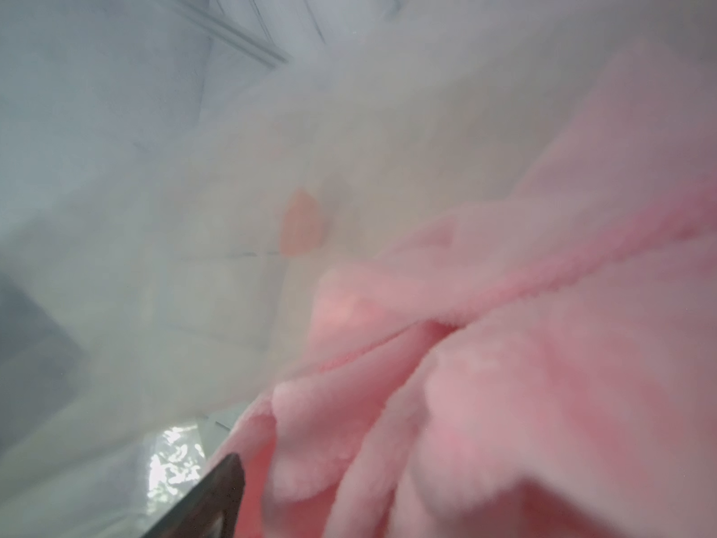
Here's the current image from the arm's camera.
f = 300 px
(1) how far away is point x=291, y=50 from the camera in this shot
Measure in cm. Answer in a sentence.
Solution: It's about 61.8 centimetres away.
(2) From point x=97, y=63, how far is point x=71, y=121? Measure in cm. Tell me briefly.
Solution: Best guess: 10.4 centimetres.
(3) How far away from the viewer does point x=40, y=209 sit? Measure in cm. Tell me briefly.
Solution: About 56.4 centimetres from the camera.
